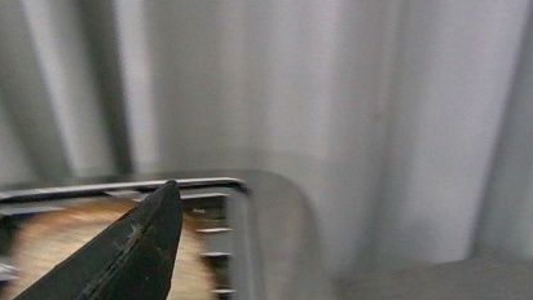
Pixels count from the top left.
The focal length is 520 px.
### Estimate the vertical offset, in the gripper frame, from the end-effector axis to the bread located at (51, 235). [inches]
6.9 in down

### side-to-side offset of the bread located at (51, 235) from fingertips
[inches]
7.5 in left

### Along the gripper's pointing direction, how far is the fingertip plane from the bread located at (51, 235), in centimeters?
15.2 cm

